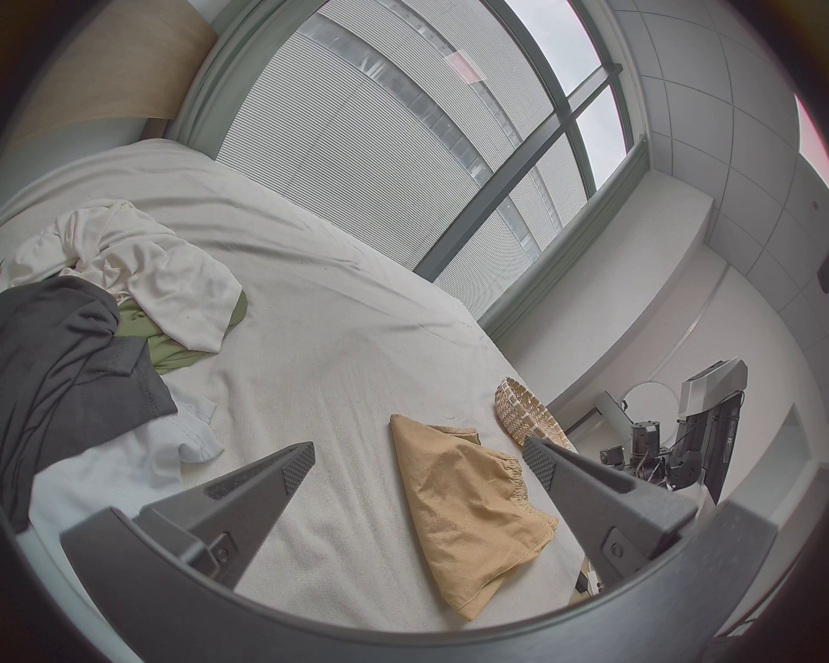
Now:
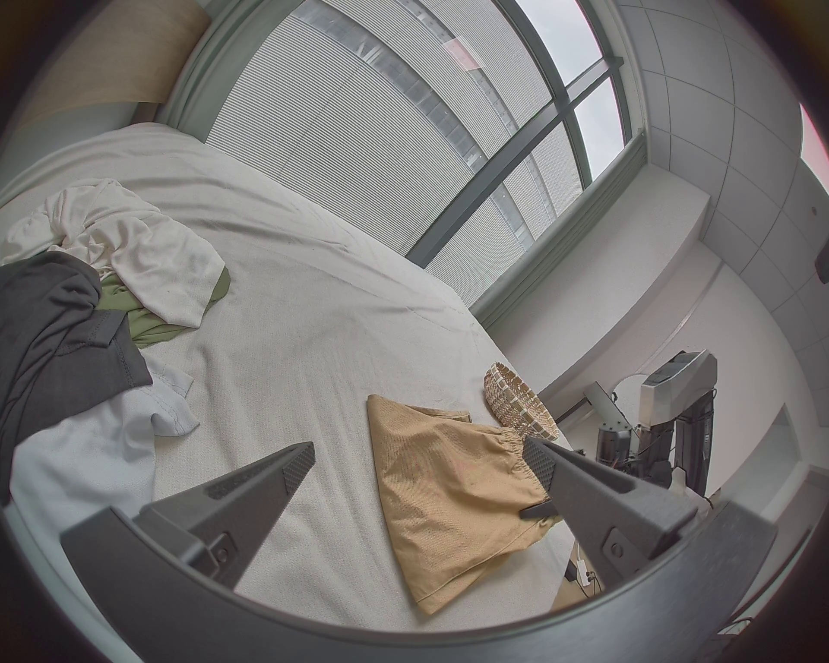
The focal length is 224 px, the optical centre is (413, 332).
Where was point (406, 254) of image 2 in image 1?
[414, 268]
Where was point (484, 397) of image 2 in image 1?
[495, 413]
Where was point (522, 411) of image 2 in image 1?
[533, 426]
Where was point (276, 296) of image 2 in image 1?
[292, 319]
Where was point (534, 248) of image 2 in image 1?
[541, 259]
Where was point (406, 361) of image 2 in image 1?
[419, 380]
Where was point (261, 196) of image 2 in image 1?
[273, 215]
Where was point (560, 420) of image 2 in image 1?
[570, 431]
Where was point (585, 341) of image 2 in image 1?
[594, 351]
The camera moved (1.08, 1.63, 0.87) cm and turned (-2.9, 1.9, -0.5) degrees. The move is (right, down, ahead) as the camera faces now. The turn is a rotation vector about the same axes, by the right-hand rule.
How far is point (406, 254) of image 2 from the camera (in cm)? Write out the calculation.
Match in image 1: (414, 268)
Lens distortion: small
With the camera's turn undone = (414, 268) rotated by (2.9, -1.9, 0.5) degrees = (407, 255)
Parallax in x = 407 - 406 = 1 px, too small to triangulate
Depth ≈ 148.7 cm
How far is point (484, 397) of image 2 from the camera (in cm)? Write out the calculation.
Match in image 1: (495, 413)
Lens distortion: small
With the camera's turn undone = (495, 413) rotated by (2.9, -1.9, 0.5) degrees = (485, 400)
Parallax in y = 400 - 397 = 3 px, too small to triangulate
Depth ≈ 57.4 cm
